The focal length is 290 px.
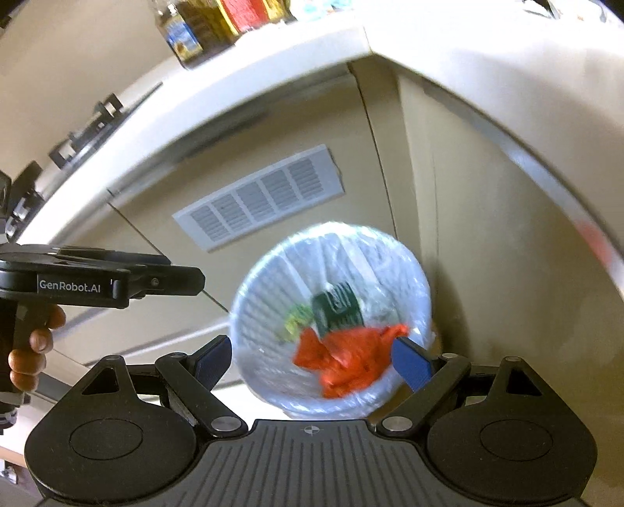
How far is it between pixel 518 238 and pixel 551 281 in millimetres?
42

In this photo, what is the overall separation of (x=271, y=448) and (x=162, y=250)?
0.437m

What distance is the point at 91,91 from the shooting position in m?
0.590

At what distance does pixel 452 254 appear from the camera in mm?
349

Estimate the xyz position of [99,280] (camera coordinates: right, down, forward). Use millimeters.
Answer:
(-104, 6, 117)

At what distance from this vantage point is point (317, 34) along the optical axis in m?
0.215

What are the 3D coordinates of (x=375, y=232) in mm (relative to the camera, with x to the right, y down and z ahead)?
(83, -47, 366)

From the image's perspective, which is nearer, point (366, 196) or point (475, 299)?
point (475, 299)

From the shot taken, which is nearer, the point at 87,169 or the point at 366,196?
the point at 87,169

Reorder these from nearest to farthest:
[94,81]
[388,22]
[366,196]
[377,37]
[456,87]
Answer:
[456,87] → [388,22] → [377,37] → [366,196] → [94,81]

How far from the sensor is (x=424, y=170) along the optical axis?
0.337 metres

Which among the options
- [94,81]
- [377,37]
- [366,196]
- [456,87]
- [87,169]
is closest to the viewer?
[456,87]

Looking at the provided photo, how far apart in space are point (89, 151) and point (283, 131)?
13.05 inches

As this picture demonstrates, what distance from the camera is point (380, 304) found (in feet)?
1.407

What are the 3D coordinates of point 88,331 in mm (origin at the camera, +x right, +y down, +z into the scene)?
(-546, 153, 555)

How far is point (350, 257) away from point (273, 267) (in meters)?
0.110

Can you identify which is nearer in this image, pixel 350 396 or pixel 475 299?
pixel 350 396

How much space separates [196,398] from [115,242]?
0.421m

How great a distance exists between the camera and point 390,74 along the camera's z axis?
10.76 inches

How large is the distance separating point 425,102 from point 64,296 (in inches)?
12.47

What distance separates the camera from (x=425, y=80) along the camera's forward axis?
0.208 m

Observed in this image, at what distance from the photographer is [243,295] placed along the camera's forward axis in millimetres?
390

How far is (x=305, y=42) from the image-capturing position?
0.714 ft
